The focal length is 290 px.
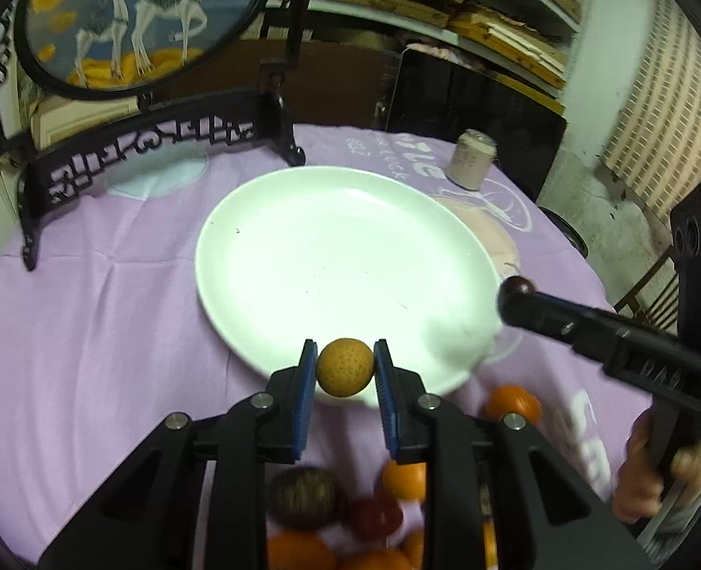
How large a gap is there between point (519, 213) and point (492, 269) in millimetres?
250

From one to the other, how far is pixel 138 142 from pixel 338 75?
2.739 feet

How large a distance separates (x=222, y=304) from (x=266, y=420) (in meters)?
0.120

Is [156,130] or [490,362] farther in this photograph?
[156,130]

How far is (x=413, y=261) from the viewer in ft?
0.901

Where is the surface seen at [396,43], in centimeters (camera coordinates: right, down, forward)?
(19.6, -97.7, 84.3)

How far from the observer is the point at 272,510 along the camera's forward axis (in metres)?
0.107

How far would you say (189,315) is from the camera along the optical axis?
18.9 cm

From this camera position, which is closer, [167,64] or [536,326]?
[536,326]

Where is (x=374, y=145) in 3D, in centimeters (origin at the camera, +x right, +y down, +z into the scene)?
(4.3, -24.0, 45.3)

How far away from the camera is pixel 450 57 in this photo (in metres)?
0.832

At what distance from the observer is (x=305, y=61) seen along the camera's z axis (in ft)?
2.475

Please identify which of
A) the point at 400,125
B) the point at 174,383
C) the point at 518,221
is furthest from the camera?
the point at 400,125

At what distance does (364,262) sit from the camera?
0.846ft

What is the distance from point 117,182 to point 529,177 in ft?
5.385

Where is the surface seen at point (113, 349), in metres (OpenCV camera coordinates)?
(-0.173, 0.050, 0.153)

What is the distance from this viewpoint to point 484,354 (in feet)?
0.597

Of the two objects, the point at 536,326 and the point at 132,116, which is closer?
the point at 536,326

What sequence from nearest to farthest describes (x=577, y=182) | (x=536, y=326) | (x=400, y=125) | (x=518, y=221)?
(x=536, y=326) → (x=518, y=221) → (x=400, y=125) → (x=577, y=182)

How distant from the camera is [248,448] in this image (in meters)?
0.060

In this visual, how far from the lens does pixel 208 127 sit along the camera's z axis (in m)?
0.307

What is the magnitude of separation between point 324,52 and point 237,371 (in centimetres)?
102.6

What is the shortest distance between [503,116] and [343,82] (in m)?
0.712
